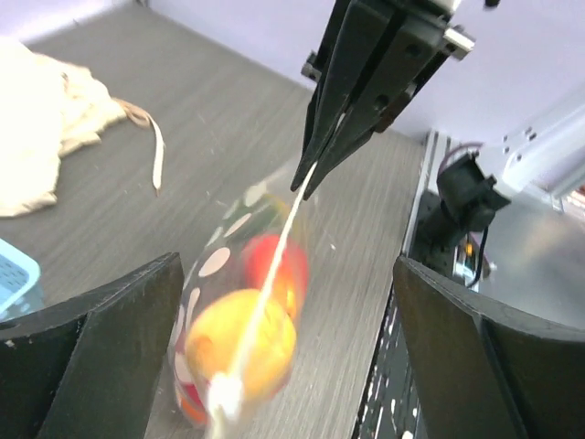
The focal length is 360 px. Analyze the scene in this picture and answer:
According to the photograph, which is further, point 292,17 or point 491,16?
point 292,17

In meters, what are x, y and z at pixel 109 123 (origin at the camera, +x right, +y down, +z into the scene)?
(-0.272, -0.146, 0.529)

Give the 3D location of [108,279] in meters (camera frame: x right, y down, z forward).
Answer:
(-0.206, 0.065, 0.399)

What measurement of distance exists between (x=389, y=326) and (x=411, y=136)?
19.79 inches

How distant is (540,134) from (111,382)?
1.589 ft

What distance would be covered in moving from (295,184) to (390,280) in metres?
0.323

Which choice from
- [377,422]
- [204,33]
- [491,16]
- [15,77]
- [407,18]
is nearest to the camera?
[407,18]

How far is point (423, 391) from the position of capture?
0.378 feet

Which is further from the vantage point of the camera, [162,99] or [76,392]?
[162,99]

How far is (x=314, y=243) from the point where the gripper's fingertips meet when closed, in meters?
0.362

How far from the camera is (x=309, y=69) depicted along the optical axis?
26.1 centimetres

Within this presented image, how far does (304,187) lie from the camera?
0.236 metres

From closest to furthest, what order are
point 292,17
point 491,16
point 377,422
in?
1. point 377,422
2. point 491,16
3. point 292,17

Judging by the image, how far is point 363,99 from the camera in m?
0.211

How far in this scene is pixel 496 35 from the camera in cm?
61.9

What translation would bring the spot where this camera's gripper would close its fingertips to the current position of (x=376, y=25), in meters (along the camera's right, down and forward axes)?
(0.045, -0.118, 0.034)

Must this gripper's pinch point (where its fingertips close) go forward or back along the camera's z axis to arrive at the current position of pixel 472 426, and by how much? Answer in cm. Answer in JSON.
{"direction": "back", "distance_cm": 6.4}

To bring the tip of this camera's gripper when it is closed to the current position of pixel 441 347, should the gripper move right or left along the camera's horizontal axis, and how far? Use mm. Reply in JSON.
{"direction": "right", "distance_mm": 45}

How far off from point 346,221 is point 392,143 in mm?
256

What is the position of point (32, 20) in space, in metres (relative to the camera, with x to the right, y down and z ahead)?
(-0.452, -0.349, 0.618)

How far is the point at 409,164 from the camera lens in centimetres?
69.0

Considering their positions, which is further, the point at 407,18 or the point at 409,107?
the point at 409,107

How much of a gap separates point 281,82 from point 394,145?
10.43 inches

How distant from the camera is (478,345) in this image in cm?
8.1

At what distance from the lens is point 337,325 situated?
44.4 centimetres

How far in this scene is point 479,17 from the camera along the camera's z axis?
60.9 centimetres

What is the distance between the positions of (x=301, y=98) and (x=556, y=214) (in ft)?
1.876
